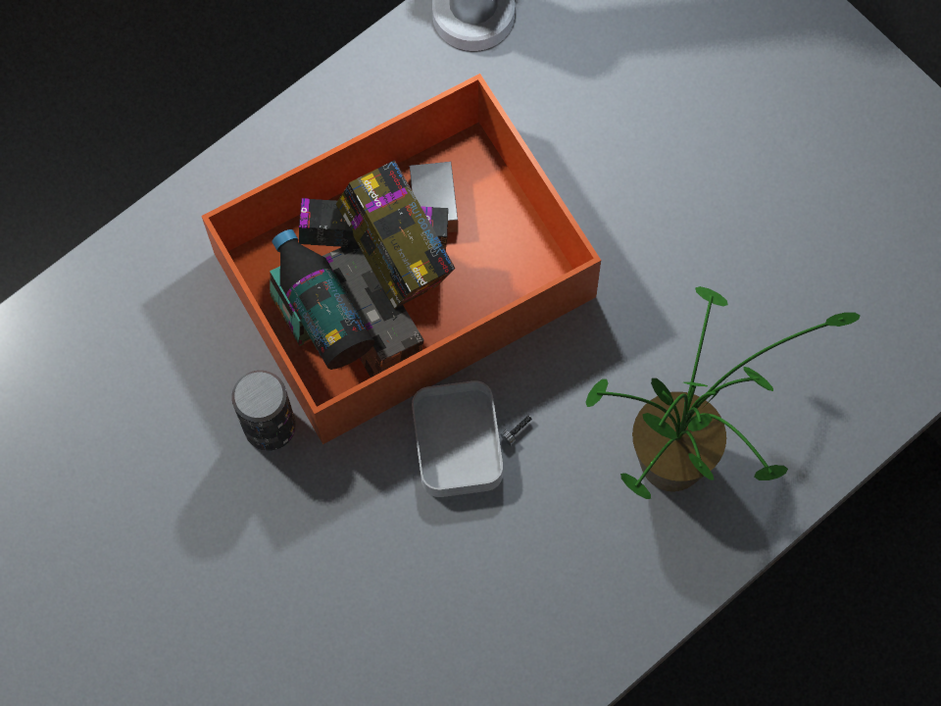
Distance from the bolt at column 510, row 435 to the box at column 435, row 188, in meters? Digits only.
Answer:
0.34
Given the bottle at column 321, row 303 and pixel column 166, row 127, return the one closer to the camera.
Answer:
bottle at column 321, row 303
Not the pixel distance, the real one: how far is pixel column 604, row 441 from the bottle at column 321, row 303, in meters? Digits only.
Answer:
0.40
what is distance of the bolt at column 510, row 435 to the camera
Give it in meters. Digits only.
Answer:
2.38
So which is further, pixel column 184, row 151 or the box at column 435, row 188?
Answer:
pixel column 184, row 151
